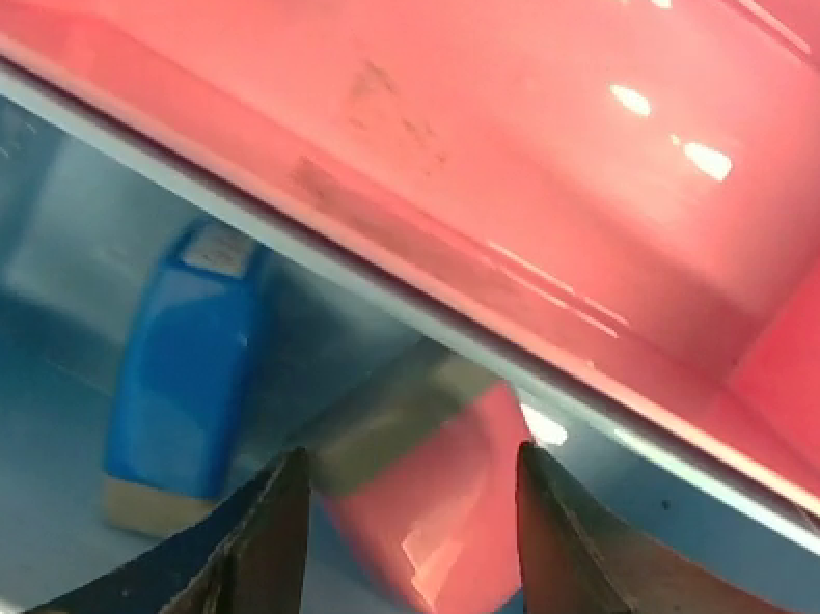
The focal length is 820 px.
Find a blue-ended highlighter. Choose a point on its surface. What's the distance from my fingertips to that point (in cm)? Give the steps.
Where the fingertips would meet: at (409, 468), depth: about 14.9 cm
Blue-ended highlighter: at (187, 364), depth: about 15.0 cm
Forward = object depth - fingertip depth = 15.0 - 14.9 = 0.1 cm
Right of the fingertips: about -4.1 cm
Down from the fingertips: about -1.9 cm
Distance = sqrt(forward^2 + right^2 + down^2) = sqrt(0.1^2 + (-4.1)^2 + (-1.9)^2) = 4.5 cm
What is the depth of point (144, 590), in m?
0.085
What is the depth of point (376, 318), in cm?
18.4
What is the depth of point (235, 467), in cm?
18.9
